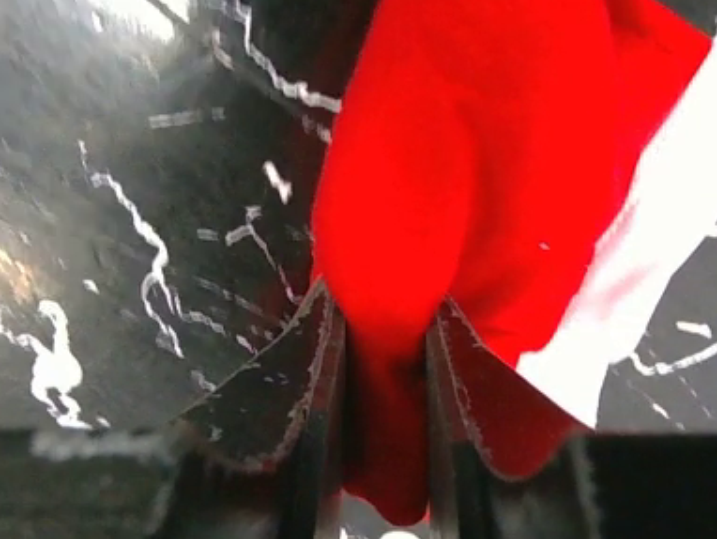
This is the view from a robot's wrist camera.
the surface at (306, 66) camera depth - 0.148 m
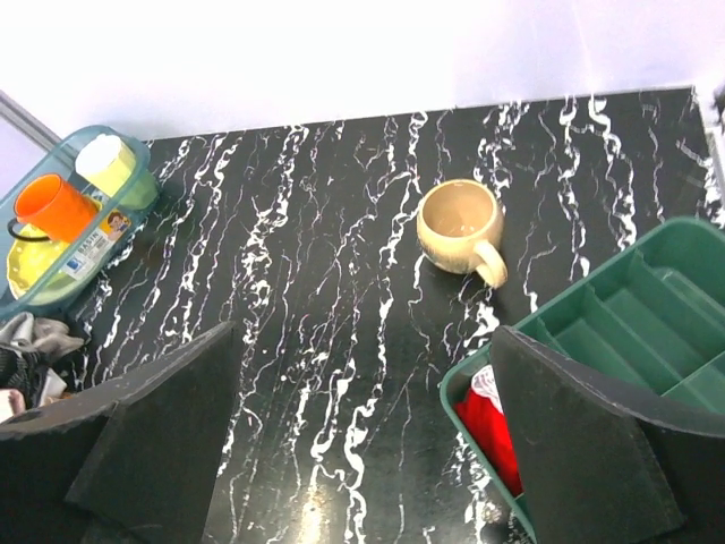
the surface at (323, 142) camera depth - 0.739 m
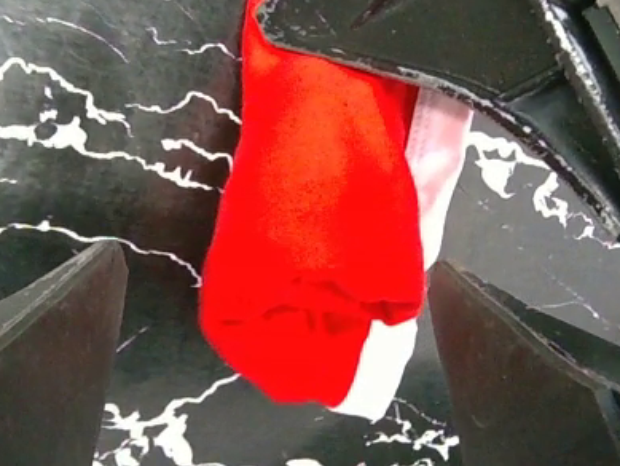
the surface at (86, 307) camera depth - 0.121 m
